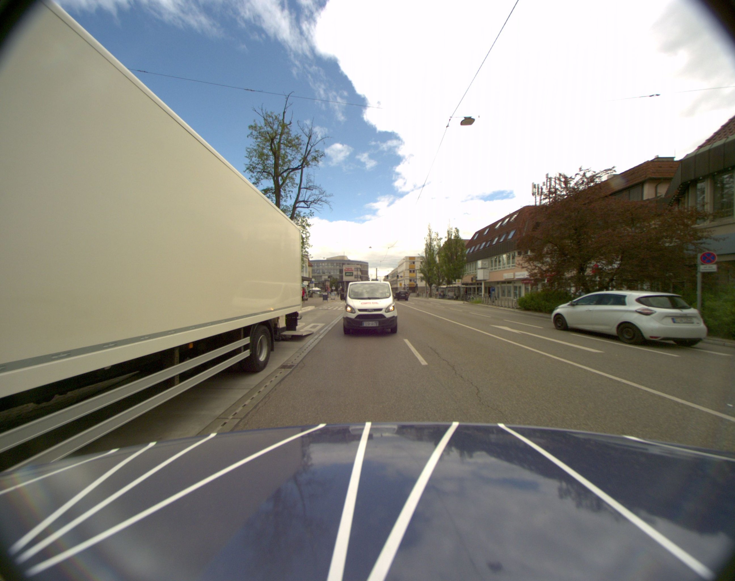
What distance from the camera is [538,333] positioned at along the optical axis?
10.0 m

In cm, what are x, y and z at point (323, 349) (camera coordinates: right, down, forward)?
(-135, 165, 769)

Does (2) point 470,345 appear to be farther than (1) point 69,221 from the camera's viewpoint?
Yes

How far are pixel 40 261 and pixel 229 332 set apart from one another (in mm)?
2320

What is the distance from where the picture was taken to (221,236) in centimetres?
366

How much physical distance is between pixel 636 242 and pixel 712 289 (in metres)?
3.00

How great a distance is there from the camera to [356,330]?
863 cm

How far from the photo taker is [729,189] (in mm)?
13650

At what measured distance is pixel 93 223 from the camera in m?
1.97

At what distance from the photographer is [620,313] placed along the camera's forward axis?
7.63m

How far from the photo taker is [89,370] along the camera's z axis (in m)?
1.93

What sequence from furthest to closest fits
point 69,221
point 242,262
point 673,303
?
point 673,303 > point 242,262 > point 69,221

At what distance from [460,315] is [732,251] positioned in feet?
39.5

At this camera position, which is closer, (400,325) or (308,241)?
(400,325)

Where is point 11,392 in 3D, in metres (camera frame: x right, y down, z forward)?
(-2.07, 0.57, 1.50)

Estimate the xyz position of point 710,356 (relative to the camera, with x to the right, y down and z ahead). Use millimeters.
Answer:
(7878, 1455, 5947)

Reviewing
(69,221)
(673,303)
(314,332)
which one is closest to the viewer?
(69,221)

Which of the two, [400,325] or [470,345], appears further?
[400,325]

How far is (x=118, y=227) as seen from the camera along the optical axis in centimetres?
217

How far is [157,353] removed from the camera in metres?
2.56

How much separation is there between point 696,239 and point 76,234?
58.6ft

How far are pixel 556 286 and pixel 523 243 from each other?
17.5 feet

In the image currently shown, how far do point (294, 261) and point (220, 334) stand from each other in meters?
3.89
